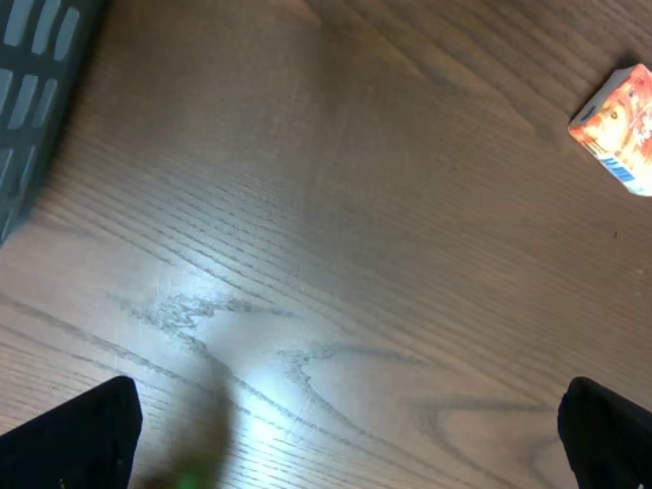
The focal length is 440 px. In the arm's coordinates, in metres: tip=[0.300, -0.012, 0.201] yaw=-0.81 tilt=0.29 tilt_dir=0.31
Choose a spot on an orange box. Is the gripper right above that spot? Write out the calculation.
Orange box: at (636, 128)
Spot straight below the gripper: (306, 236)
Error right in the picture ≈ 0.208 m
Error up in the picture ≈ 0.074 m
Picture right, in the arm's axes = (cos(yaw), sin(yaw)) = (cos(-0.81), sin(-0.81)) = (0.689, -0.724)
Picture up, in the arm's axes = (-sin(yaw), cos(yaw)) = (0.724, 0.689)
Move = error right × picture right + error up × picture up = 0.208 × (0.689, -0.724) + 0.074 × (0.724, 0.689) = (0.197, -0.100) m
New position = tip + move = (0.300, -0.012) + (0.197, -0.100) = (0.497, -0.112) m
Distance to move = √(0.197² + (-0.100)²) = 0.221 m
Lined up (within 0.02 m)? 0.221 ≥ 0.02, so no
